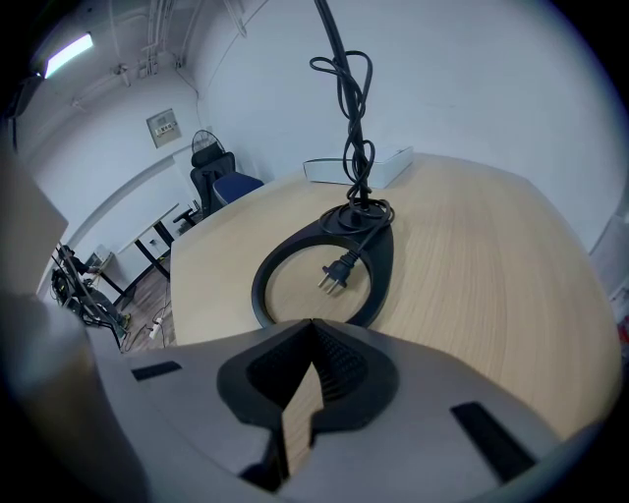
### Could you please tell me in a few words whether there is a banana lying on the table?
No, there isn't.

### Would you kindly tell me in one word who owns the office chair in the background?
Unknown

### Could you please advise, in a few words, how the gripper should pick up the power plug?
Gently, by its plastic body.

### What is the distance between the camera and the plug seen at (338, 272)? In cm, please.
14.0

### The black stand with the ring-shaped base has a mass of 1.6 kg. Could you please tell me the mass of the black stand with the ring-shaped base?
The black stand has a mass of 1.6 kg.

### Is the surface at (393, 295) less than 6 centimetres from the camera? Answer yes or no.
No

